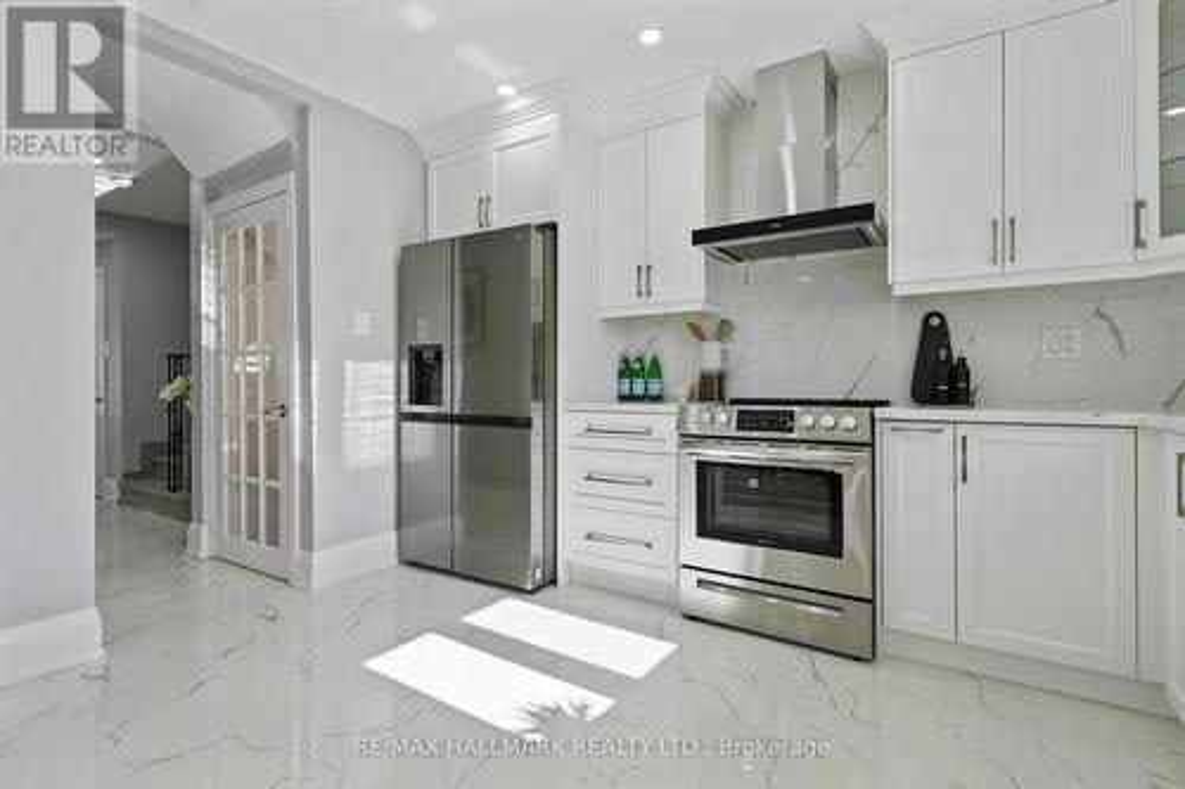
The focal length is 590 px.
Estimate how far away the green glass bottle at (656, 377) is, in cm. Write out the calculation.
Endpoints: (654, 352), (655, 402)
Actual span ≈ 28.1 cm
Apparent span = √((655 − 654)² + (402 − 352)²) = 50 px
Depth = focal length × actual span / apparent span = 590 × 28.1 / 50 = 331.6 cm
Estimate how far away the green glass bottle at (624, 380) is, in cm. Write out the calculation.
Endpoints: (624, 353), (624, 402)
Actual span ≈ 28.0 cm
Apparent span = 402 − 353 = 49 px
Depth = focal length × actual span / apparent span = 590 × 28.0 / 49 = 337.1 cm
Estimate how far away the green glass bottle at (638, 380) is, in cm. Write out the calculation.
Endpoints: (638, 354), (638, 401)
Actual span ≈ 26.9 cm
Apparent span = 401 − 354 = 47 px
Depth = focal length × actual span / apparent span = 590 × 26.9 / 47 = 337.7 cm
